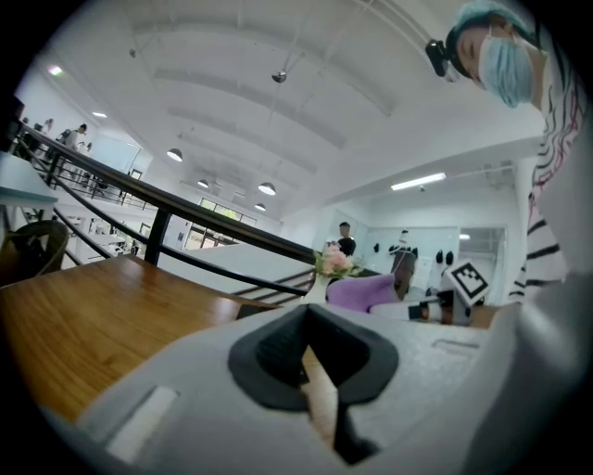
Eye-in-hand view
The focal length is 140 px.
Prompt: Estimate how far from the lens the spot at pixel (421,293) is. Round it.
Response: 2.5 m

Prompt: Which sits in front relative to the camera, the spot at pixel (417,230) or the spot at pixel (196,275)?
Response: the spot at pixel (196,275)

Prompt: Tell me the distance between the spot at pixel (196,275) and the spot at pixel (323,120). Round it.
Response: 4.0 m

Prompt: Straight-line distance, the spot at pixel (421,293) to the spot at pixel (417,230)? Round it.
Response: 1.6 m

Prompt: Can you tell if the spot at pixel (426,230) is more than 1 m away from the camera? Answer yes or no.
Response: yes

